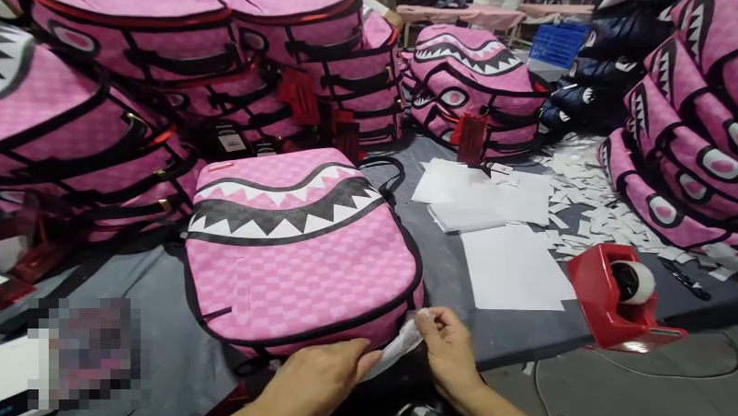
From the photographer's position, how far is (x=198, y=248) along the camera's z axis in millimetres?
411

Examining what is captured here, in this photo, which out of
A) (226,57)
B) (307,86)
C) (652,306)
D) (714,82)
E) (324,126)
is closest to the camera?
(652,306)

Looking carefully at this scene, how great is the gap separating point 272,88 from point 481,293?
82.0cm

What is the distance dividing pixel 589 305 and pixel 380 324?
371 mm

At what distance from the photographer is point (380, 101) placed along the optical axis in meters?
0.863

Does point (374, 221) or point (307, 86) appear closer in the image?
point (374, 221)

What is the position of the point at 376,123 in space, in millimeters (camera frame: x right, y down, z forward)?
(29, -330, 890)

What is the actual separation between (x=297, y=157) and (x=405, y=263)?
34.3 cm

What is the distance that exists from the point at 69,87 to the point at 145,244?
395 mm

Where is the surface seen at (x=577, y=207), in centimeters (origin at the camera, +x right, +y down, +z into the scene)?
(51.5, -0.3, 67.0)

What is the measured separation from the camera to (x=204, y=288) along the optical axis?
1.228ft

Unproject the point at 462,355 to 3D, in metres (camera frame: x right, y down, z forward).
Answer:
(0.108, 0.225, 0.305)

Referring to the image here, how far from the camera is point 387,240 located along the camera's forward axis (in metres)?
0.424

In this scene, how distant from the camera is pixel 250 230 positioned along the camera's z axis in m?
0.440

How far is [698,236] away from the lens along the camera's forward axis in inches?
19.79

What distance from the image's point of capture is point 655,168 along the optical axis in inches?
24.24

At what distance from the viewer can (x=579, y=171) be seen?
777mm

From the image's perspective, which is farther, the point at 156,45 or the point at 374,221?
the point at 156,45

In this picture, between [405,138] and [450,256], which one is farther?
[405,138]

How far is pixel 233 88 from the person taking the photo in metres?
0.749

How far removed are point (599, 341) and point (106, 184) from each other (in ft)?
2.958

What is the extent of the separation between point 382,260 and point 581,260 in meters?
0.403

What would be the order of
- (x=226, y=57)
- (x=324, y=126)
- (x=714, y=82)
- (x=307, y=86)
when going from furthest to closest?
(x=324, y=126), (x=307, y=86), (x=226, y=57), (x=714, y=82)
